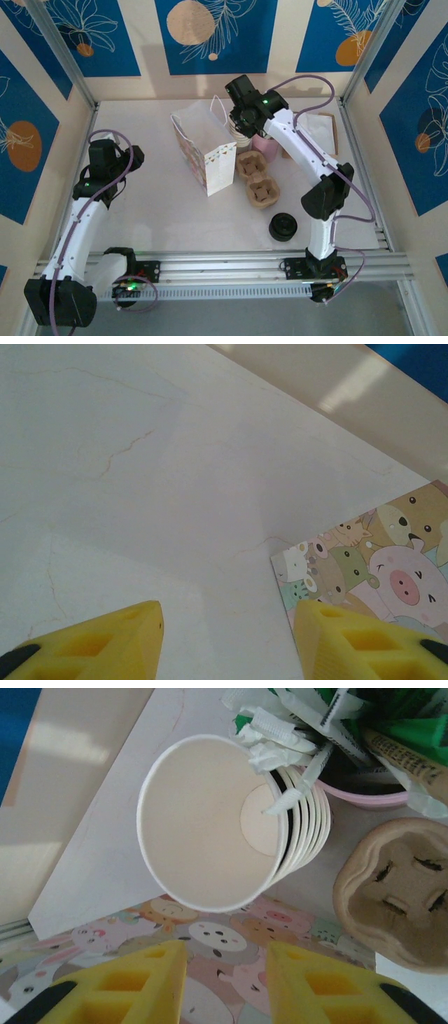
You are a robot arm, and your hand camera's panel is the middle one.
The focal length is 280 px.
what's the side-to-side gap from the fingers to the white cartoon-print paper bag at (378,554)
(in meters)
Right 0.123 meters.
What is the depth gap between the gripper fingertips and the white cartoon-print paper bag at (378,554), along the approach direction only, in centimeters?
~11.7 centimeters.
